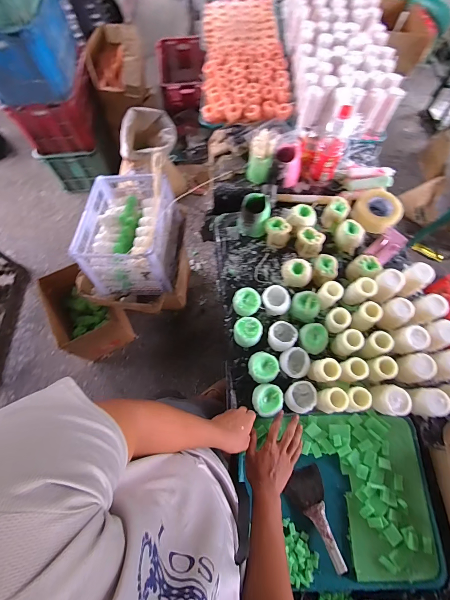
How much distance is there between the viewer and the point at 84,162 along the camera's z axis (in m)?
1.614

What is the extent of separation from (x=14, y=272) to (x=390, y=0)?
7.485 ft

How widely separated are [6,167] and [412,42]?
2.281 m

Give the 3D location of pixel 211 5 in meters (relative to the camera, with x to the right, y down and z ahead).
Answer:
(-0.060, -1.352, 1.353)

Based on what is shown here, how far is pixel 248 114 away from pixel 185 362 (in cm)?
109.2

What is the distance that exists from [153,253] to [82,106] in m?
1.062

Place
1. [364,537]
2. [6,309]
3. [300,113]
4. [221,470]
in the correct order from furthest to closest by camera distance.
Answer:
[6,309] → [300,113] → [364,537] → [221,470]

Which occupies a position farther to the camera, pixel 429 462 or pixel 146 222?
pixel 146 222

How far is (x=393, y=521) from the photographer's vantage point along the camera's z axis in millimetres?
660

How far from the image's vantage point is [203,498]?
418mm

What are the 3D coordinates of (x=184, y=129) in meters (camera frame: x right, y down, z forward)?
(-0.243, -1.033, 1.782)

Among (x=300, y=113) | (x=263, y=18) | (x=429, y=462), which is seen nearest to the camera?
(x=429, y=462)

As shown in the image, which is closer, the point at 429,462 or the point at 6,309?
the point at 429,462

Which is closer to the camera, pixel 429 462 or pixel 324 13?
pixel 429 462

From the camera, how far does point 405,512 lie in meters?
0.667

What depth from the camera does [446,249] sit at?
5.111ft

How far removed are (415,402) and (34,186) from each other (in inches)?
86.24

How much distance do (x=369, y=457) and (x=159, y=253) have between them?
834 mm

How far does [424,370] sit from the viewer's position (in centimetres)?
71.0

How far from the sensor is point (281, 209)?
958 millimetres

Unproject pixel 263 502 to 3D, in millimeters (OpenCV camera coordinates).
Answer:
(77, 411, 598)

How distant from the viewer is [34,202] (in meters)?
1.790

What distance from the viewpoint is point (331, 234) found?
0.926 m
